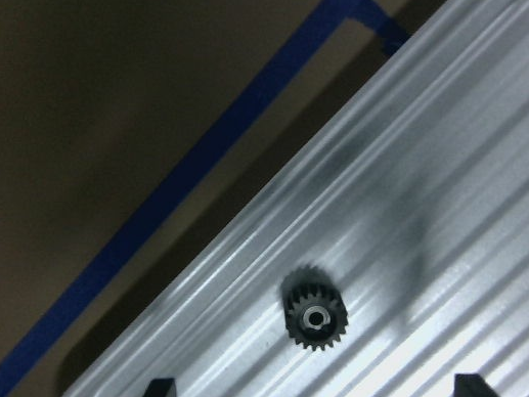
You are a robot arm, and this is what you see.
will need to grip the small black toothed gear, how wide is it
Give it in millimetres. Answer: 21
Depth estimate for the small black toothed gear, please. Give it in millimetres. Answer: 164
